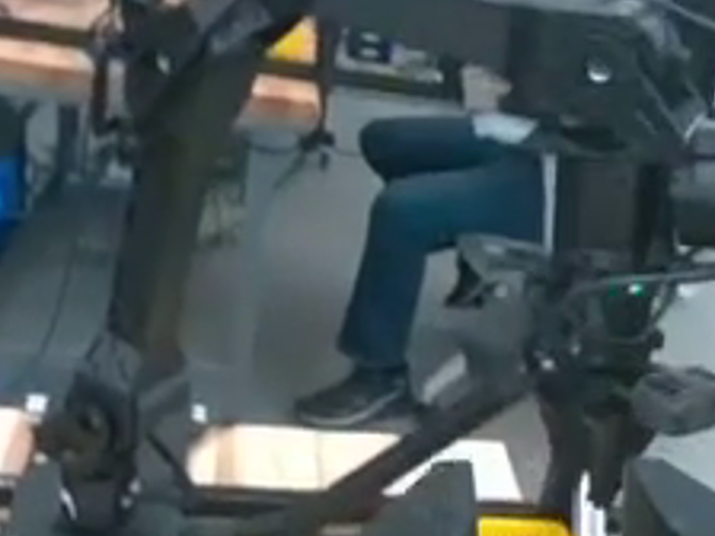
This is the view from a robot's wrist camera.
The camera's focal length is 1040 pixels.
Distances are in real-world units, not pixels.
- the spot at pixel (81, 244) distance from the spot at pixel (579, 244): 240cm
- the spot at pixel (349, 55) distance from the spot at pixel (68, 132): 102cm
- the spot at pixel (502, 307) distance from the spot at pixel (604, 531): 29cm
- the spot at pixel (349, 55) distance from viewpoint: 242cm
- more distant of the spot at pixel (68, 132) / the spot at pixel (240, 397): The spot at pixel (68, 132)
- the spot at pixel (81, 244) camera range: 280cm
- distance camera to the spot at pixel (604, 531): 78cm
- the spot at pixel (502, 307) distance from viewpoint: 58cm
